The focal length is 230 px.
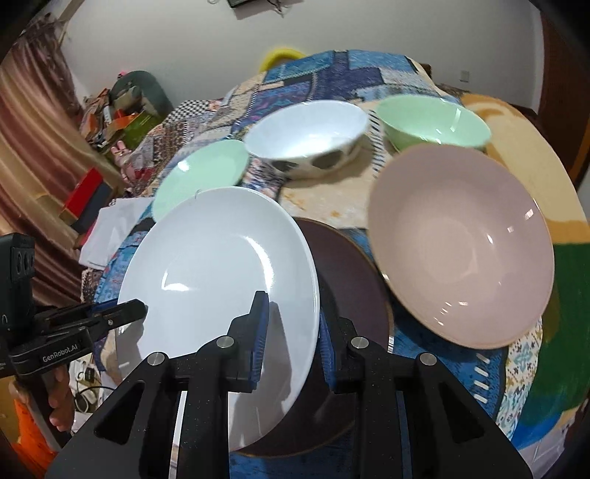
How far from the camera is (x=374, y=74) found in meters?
0.399

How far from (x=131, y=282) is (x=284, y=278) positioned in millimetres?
153

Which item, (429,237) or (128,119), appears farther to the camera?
(128,119)

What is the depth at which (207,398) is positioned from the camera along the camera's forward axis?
0.050m

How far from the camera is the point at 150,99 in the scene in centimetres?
110.6

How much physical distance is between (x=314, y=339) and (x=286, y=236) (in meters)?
0.061

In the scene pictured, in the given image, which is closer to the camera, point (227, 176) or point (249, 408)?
point (249, 408)

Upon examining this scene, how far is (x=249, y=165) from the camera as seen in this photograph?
11.27 inches

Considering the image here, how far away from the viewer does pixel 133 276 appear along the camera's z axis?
17.6cm

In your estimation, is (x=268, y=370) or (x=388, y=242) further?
(x=388, y=242)

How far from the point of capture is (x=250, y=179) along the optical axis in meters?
0.266

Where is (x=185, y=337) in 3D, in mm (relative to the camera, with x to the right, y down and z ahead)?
(-75, 68, 146)

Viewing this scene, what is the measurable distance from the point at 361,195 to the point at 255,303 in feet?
0.456

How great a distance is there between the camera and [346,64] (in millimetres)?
477

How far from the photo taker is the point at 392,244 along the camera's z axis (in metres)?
0.139

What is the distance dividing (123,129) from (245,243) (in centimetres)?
151.8

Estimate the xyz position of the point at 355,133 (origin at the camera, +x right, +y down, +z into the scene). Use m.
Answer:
(0.066, -0.109, 0.197)
